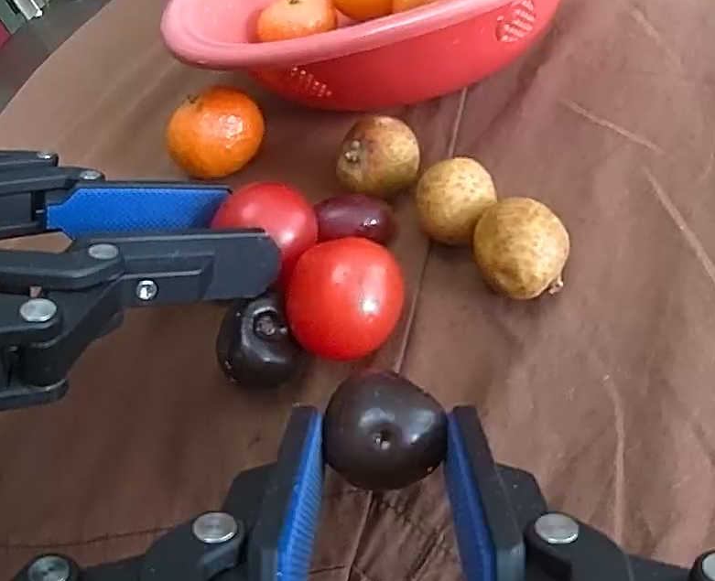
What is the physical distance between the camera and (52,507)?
16.4cm

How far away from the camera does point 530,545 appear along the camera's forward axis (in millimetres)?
75

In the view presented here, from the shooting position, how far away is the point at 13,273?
0.316 ft

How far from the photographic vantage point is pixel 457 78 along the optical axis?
18.6 centimetres

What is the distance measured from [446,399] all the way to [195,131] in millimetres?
137

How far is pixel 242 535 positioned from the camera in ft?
0.262

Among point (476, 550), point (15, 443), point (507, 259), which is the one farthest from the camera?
point (15, 443)

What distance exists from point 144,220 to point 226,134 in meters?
0.059

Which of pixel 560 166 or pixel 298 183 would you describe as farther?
pixel 298 183

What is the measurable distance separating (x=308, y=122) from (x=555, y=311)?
0.133m

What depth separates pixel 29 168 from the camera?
0.152 m

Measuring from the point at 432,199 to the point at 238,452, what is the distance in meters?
0.091

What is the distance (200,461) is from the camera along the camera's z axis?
0.515ft

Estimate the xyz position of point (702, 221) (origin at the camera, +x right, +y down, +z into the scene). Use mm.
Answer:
(104, -20, 145)

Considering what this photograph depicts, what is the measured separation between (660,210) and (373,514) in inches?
4.76

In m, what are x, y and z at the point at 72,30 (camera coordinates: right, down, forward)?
(-1.192, -1.066, 1.935)

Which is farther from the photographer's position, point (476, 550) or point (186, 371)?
point (186, 371)

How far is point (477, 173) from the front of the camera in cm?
15.7

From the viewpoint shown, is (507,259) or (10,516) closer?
(507,259)

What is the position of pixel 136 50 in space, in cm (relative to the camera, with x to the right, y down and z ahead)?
(-15.4, -16.4, 34.2)

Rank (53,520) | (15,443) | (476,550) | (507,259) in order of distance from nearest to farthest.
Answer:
(476,550) → (507,259) → (53,520) → (15,443)

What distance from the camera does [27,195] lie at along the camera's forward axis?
0.147 meters

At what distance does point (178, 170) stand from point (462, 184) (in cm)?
14.0
